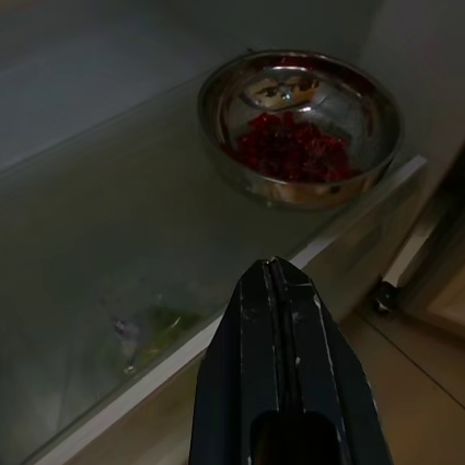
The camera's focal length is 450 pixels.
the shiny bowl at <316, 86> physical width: 16.7 cm.
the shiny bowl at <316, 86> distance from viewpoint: 42.5 cm.
